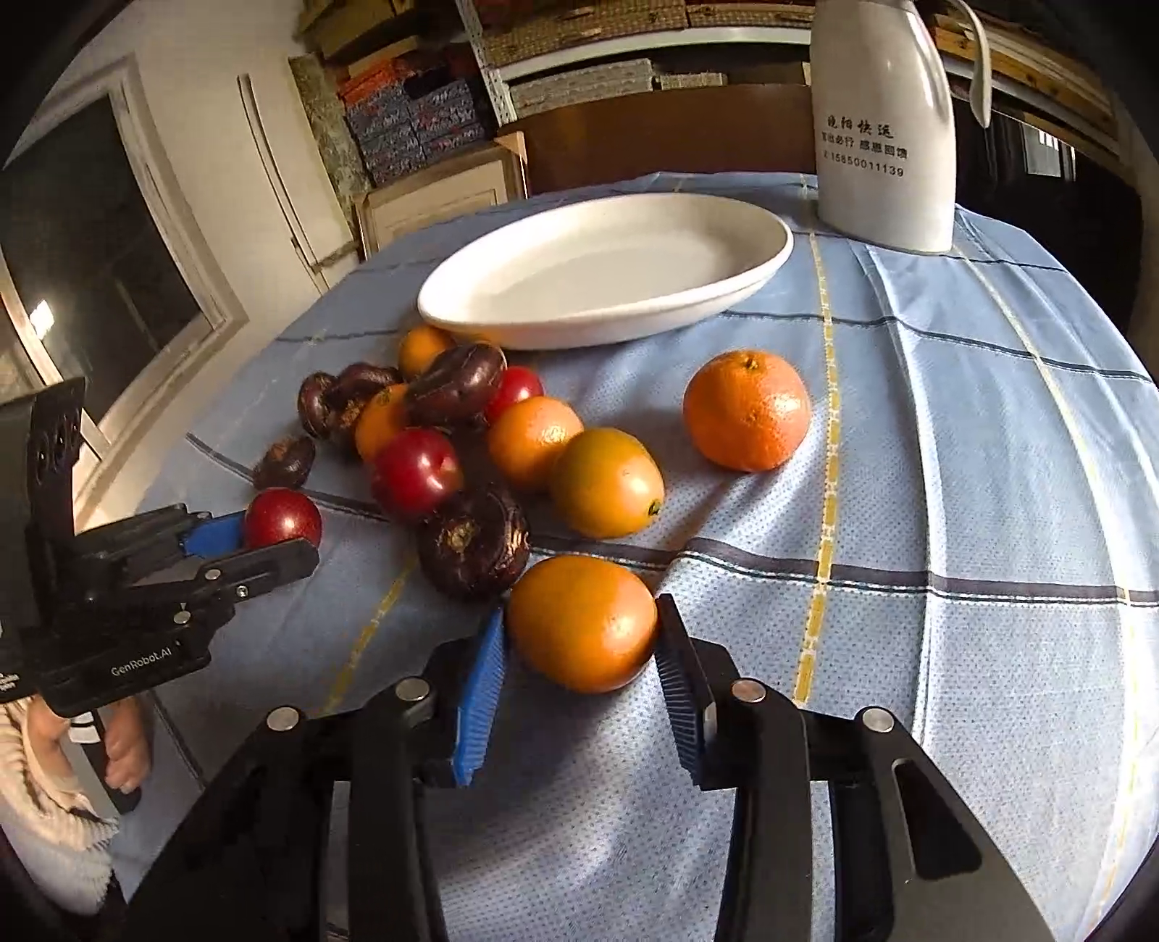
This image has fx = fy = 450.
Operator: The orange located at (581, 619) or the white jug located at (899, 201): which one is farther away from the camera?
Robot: white jug
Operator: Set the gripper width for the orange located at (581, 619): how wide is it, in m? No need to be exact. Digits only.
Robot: 0.04
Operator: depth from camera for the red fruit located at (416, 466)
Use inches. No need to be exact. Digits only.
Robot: 6
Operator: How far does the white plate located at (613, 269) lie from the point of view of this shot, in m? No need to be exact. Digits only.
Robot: 0.29
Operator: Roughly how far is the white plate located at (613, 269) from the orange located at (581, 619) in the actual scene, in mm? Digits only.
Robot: 271
